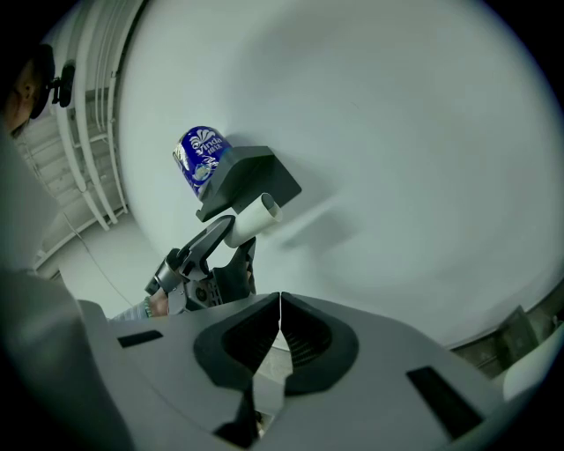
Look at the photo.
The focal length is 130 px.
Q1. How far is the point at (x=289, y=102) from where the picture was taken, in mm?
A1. 156 millimetres

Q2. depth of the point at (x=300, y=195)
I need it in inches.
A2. 8.9 inches

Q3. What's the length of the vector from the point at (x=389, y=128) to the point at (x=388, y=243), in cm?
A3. 17.7 centimetres

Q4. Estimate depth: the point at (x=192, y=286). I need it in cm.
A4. 15.6 centimetres

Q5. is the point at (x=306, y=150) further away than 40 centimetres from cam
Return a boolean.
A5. false

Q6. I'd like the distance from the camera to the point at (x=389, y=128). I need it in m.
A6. 0.119 metres

